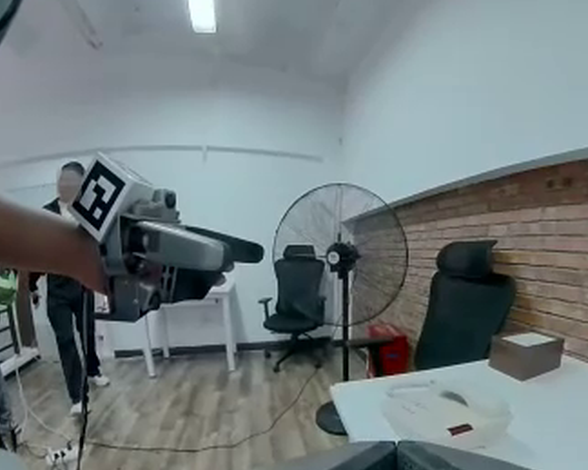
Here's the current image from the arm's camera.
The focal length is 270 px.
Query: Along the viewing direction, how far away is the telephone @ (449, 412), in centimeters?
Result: About 32.1 centimeters.
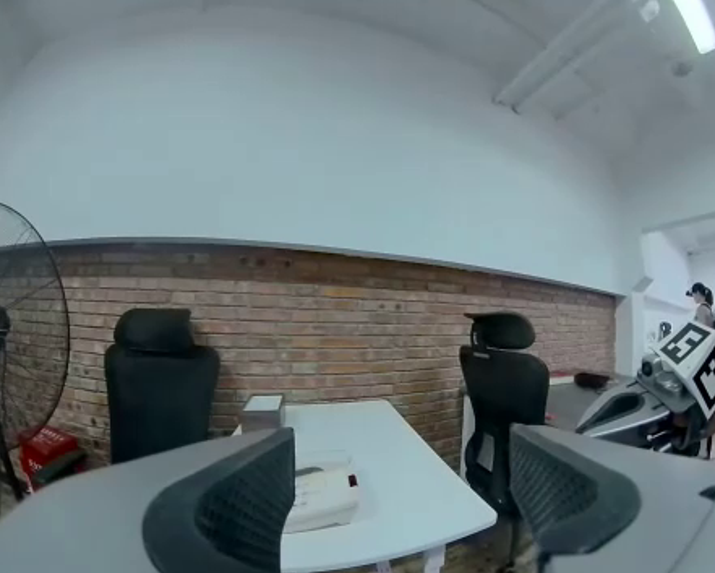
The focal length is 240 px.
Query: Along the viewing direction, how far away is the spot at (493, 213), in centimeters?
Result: About 129.9 centimeters.
